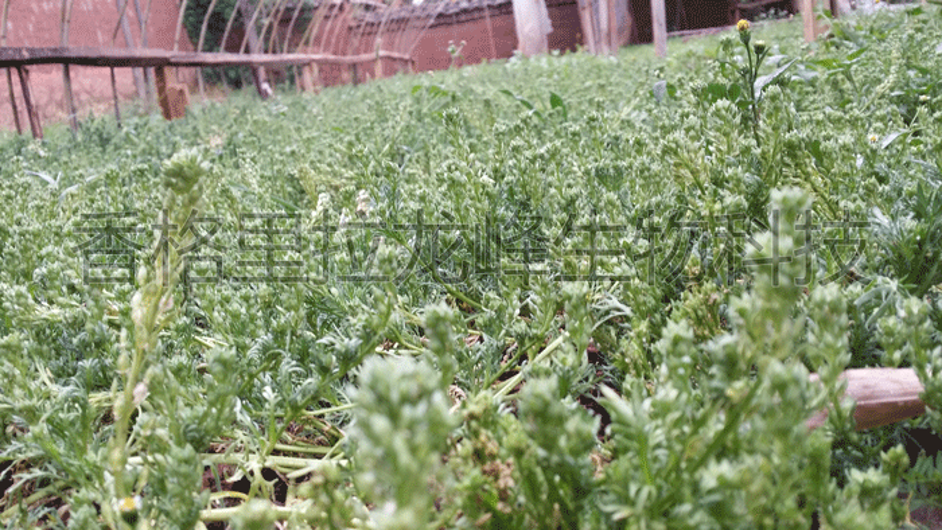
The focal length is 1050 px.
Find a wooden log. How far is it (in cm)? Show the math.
Location: (879, 397)
Endpoints: (808, 420), (922, 389)
Span in the image = sqrt((922 - 808)**2 + (420 - 389)**2) = 118 px
Actual span ~ 11.0 cm
Distance from the camera = focal length * actual span / span in the image = 1050 * 11.0 / 118 = 97.9 cm
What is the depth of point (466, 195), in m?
1.30
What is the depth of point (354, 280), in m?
1.21
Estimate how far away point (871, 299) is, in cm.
104.9
